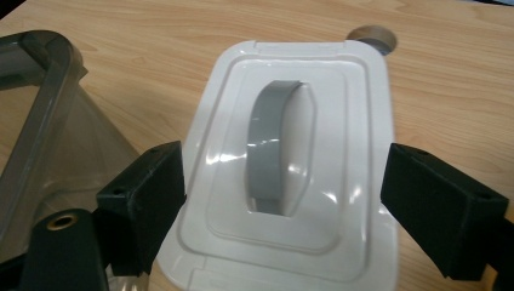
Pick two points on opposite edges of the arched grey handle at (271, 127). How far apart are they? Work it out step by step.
Real size ≈ 10.5 cm
Edges: (259, 212), (278, 82)
Size in pixels = √((278 − 259)² + (212 − 82)²) = 131 px
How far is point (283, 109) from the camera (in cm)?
18.8
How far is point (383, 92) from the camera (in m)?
0.225
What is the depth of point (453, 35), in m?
0.258
